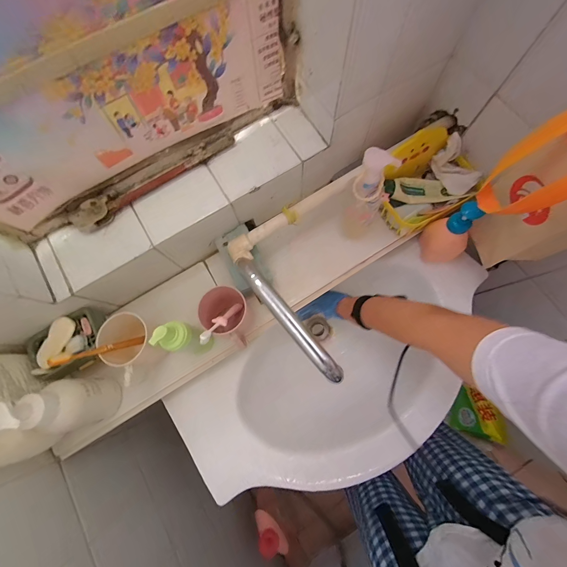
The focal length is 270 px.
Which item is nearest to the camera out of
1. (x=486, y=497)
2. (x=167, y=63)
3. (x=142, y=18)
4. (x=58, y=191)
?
(x=142, y=18)

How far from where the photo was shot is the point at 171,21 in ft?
1.076

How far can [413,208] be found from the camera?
1.781ft

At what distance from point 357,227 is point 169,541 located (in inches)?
32.52

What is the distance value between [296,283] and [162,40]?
0.425 m

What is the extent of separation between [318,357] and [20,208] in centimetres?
48.2

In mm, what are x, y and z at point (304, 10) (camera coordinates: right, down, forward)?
(29, -376, 372)

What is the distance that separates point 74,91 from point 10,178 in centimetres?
14.9

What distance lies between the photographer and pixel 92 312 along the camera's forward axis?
496mm

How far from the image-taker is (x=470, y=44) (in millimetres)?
431

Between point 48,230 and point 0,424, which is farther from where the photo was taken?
point 48,230

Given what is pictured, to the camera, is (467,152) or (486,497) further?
(467,152)

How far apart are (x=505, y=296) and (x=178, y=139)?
2.475ft

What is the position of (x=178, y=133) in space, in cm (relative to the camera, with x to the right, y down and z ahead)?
(-17.6, -25.0, 45.0)

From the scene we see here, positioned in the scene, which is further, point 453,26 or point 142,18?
point 453,26

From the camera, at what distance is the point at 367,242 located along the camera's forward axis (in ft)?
1.841

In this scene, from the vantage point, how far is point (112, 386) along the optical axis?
0.495m

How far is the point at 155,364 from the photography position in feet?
1.755

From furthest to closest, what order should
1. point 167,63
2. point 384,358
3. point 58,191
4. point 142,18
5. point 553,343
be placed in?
point 384,358 > point 58,191 > point 167,63 > point 142,18 > point 553,343

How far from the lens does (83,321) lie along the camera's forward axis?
0.490m

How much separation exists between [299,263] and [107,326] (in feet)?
1.289

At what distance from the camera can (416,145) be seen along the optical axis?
514mm

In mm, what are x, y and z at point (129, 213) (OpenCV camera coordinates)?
(-271, -122, 473)
